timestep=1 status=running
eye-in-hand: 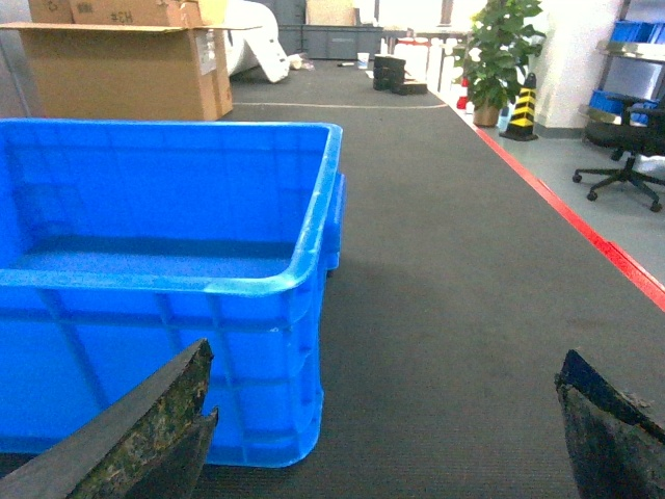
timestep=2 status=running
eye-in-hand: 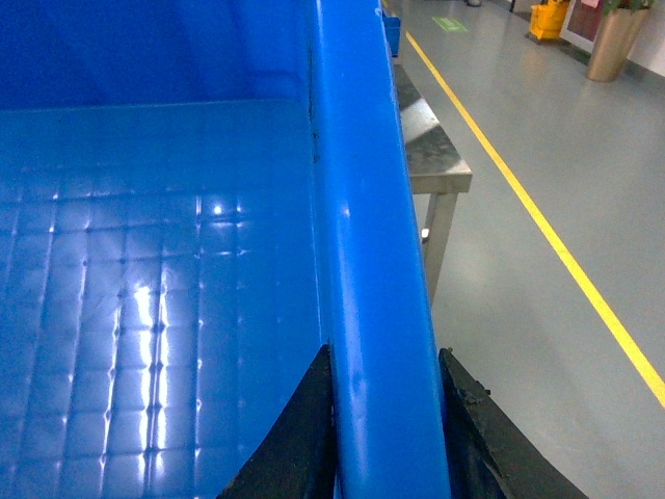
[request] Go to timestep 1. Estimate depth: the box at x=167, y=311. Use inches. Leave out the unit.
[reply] 8.7
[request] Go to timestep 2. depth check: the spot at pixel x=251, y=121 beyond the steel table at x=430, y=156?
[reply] no
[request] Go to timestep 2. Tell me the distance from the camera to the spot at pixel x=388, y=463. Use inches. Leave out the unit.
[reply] 2.6
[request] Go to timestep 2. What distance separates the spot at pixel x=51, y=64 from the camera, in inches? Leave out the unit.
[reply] 9.6
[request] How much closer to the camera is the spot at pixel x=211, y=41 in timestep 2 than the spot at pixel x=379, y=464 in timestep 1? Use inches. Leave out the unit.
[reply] 3.2
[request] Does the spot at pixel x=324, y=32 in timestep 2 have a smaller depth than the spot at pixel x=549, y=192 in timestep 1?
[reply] yes
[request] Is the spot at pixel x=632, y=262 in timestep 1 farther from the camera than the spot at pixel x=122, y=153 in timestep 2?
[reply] yes
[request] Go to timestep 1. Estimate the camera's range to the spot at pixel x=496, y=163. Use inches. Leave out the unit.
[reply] 36.3
